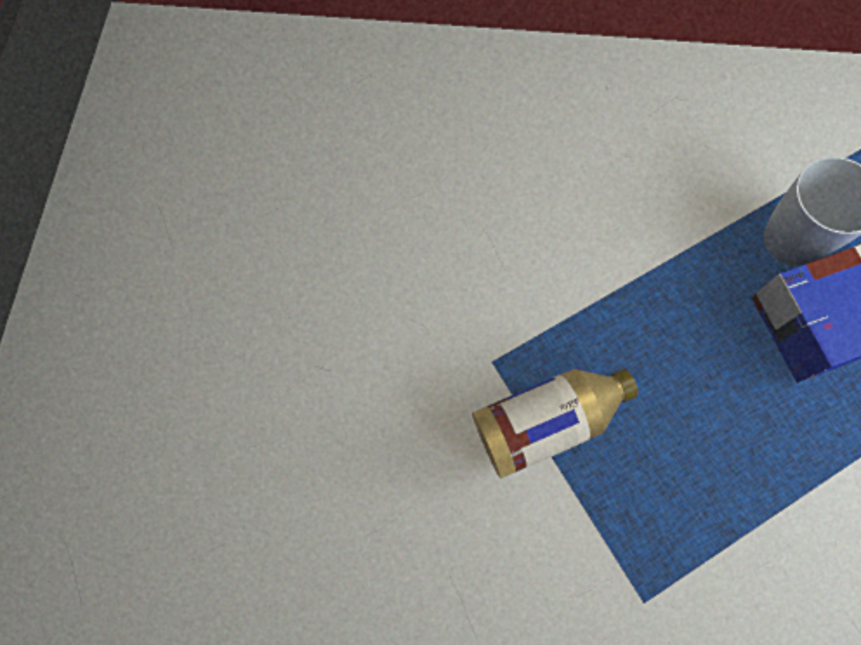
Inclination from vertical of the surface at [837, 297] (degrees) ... 90
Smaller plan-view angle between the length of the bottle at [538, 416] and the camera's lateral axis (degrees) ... 22
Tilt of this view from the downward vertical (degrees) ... 21
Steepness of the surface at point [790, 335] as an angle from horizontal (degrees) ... 90
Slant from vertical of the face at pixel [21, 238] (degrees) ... 0
